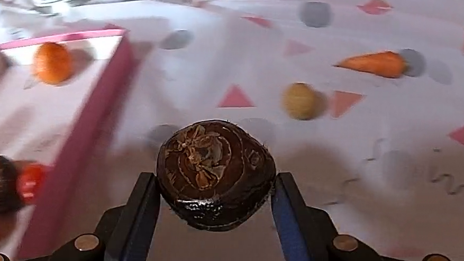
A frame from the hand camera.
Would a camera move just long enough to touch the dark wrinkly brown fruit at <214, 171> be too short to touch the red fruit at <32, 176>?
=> yes
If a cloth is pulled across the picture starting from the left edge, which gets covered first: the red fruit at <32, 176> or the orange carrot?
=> the red fruit
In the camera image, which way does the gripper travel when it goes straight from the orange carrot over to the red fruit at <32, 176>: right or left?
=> left
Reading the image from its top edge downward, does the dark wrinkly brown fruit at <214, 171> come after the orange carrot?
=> yes
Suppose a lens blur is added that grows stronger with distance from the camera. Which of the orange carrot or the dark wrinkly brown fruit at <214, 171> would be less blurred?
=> the dark wrinkly brown fruit
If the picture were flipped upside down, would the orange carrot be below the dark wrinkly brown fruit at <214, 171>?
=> yes
